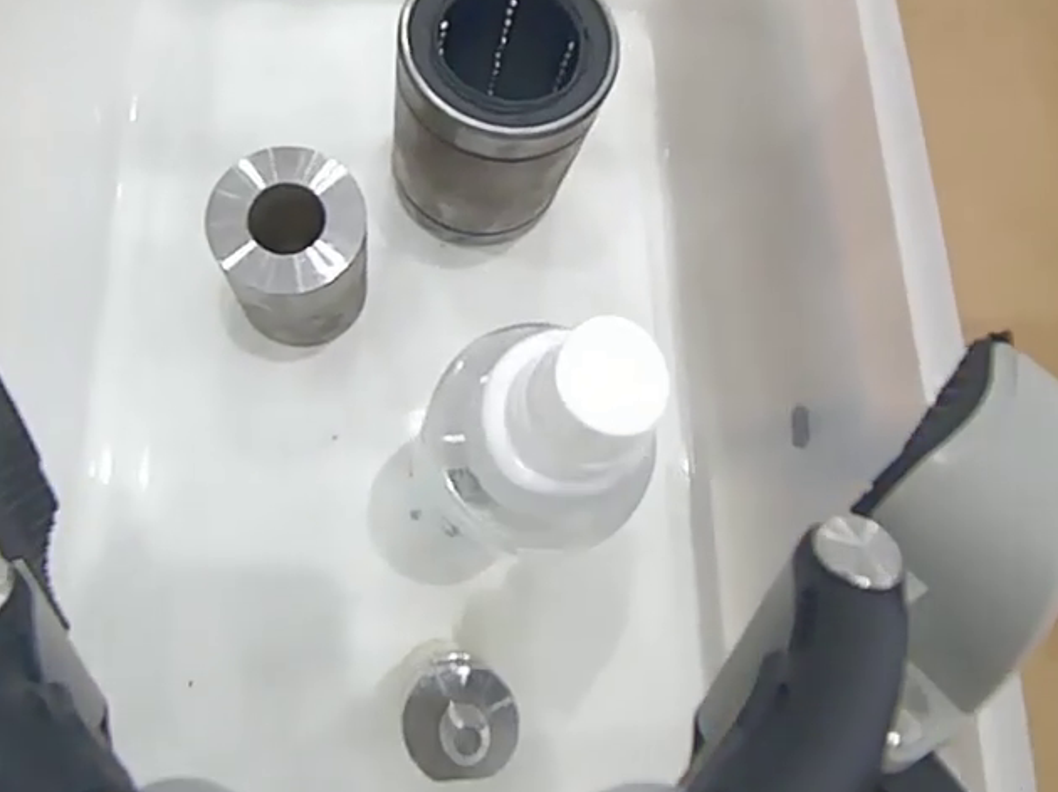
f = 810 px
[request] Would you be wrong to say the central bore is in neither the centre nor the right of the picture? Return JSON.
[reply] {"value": "no"}
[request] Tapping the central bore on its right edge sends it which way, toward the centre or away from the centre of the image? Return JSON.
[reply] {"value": "away from the centre"}
